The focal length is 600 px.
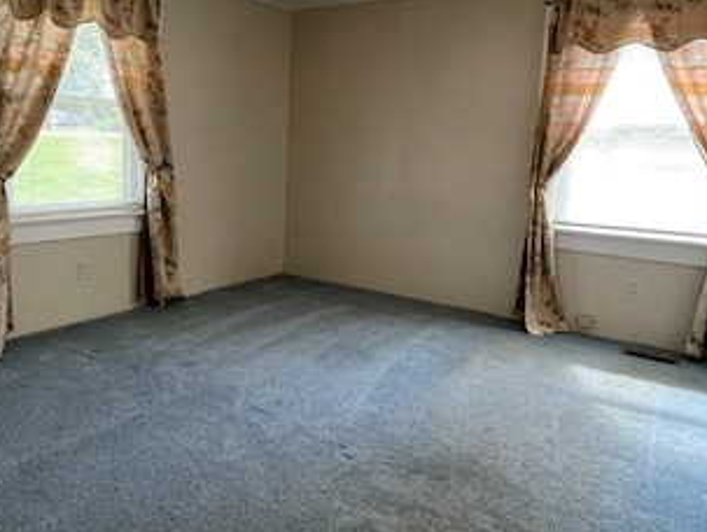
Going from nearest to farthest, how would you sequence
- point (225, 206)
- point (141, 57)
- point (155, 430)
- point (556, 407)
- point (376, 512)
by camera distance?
point (376, 512) → point (155, 430) → point (556, 407) → point (141, 57) → point (225, 206)

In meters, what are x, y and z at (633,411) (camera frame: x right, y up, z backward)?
(1.29, -0.66, -3.10)

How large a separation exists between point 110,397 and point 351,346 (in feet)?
4.81

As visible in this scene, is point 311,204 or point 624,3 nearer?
point 624,3

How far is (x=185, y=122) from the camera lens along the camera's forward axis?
4.24 meters

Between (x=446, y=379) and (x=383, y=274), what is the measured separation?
1761mm

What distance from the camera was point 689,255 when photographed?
3842 millimetres

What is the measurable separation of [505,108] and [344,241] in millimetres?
1703

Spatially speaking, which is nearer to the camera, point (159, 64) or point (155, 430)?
point (155, 430)

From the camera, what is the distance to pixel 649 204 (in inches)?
156

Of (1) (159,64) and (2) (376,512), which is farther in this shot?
(1) (159,64)

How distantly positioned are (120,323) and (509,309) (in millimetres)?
2713

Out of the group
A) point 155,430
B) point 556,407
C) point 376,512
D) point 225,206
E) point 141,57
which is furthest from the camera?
point 225,206

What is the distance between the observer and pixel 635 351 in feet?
12.9

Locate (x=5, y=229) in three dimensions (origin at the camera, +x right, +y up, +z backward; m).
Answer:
(-1.92, 0.20, -3.06)

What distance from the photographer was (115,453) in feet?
7.69

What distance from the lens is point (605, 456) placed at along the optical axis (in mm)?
2668

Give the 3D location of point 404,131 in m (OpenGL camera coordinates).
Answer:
(0.37, 1.07, -4.66)

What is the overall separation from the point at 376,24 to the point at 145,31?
73.6 inches

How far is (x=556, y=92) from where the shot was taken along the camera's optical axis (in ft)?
12.9

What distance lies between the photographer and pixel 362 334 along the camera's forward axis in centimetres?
395

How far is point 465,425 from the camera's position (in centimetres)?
284

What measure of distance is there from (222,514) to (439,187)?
3.11 metres
